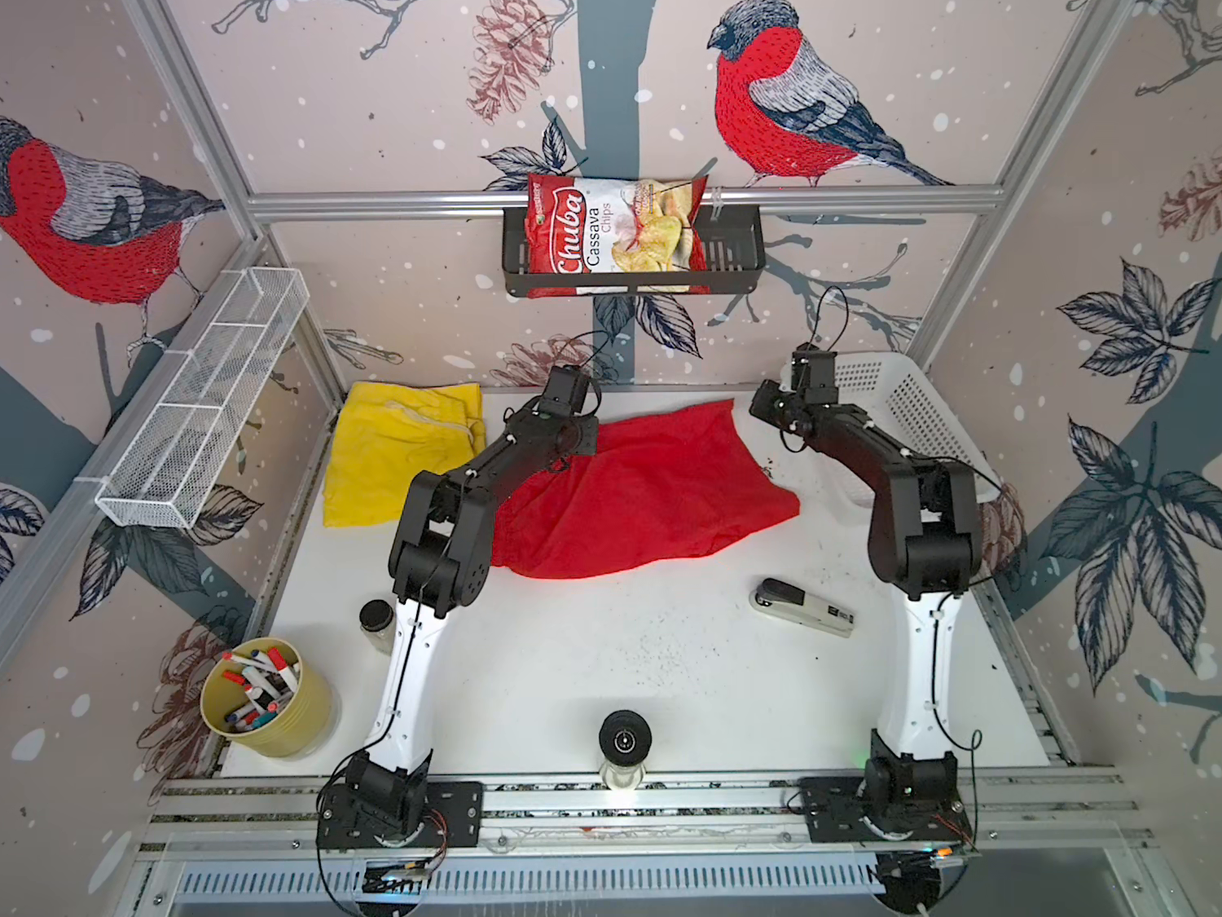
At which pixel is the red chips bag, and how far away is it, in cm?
(573, 223), 90.3 cm
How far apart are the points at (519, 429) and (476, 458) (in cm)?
9.9
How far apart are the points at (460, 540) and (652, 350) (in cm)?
73.9
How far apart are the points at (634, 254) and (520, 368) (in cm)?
43.3
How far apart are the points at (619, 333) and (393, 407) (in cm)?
47.0
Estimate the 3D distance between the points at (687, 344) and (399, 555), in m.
0.794
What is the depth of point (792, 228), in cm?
102.9
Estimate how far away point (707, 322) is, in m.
1.194
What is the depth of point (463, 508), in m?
0.615
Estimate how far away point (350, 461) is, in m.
1.081
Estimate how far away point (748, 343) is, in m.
1.212
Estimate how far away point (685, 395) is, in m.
1.299
